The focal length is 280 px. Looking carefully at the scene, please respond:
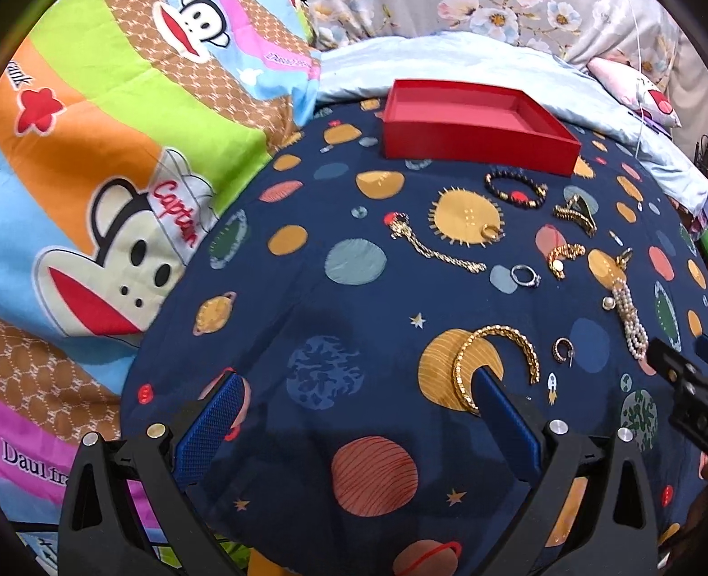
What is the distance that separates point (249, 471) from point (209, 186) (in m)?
0.281

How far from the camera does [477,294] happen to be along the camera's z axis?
0.181 m

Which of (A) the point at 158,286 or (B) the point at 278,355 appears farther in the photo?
(A) the point at 158,286

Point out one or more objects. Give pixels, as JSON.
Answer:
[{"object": "gold bangle", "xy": [495, 366]}]

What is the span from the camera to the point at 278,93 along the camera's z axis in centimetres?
39.5

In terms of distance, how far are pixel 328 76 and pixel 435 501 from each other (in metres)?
0.700

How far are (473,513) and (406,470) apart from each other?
4.8 centimetres

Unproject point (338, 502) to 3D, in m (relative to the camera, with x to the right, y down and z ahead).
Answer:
(-0.008, 0.115, 0.116)

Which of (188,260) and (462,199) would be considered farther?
(188,260)

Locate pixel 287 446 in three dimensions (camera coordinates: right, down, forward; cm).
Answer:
(-3.9, 9.1, 13.8)

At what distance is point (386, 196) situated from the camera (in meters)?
0.253

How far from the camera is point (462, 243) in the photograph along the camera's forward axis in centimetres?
21.1

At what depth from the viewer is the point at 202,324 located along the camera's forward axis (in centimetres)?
19.8

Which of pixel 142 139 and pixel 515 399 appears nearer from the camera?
pixel 515 399

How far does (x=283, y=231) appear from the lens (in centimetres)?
24.4

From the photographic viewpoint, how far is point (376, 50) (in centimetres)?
69.7

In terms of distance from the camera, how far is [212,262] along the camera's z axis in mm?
239

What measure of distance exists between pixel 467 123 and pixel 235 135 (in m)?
0.282
